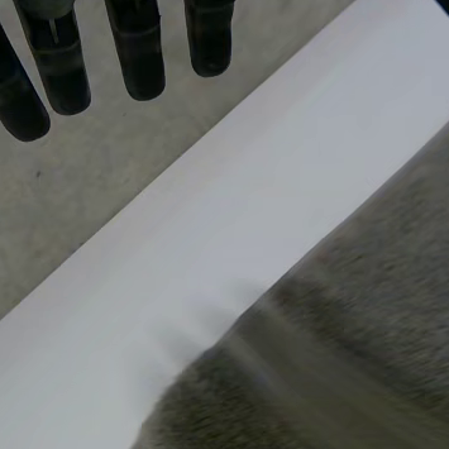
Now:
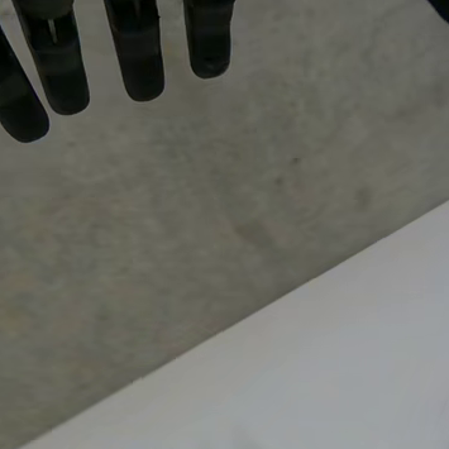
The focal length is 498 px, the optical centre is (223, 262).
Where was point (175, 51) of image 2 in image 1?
out of view
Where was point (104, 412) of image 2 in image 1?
[71, 270]
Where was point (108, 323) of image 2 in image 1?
[48, 180]
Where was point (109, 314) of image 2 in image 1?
[47, 170]
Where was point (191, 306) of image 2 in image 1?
[133, 146]
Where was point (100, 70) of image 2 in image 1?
out of view
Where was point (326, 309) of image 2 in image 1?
[278, 109]
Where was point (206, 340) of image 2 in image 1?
[158, 179]
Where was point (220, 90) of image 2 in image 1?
out of view
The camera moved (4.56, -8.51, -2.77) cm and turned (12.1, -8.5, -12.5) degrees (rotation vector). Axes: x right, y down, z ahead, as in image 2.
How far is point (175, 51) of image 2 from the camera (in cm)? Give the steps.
Same point in image 1: out of view, so can't triangulate
Depth ≈ 65.6 cm
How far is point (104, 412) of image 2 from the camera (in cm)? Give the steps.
Same point in image 1: (71, 270)
Lens distortion: small
Corrected for the turn = (71, 270) rotated by (-12.1, 8.5, 12.5) degrees = (137, 349)
Parallax in y = 349 − 412 = -63 px
Pixels from centre = 349 − 262 = 87 px
Depth = (focal length × move down − pixels from centre × move ahead) / parallax = (498 × (-8.51) − 87 × (-2.77)) / (-63) = (-4237.98 − (-240.99)) / (-63) = -3996.99 / (-63) = 63.4 cm
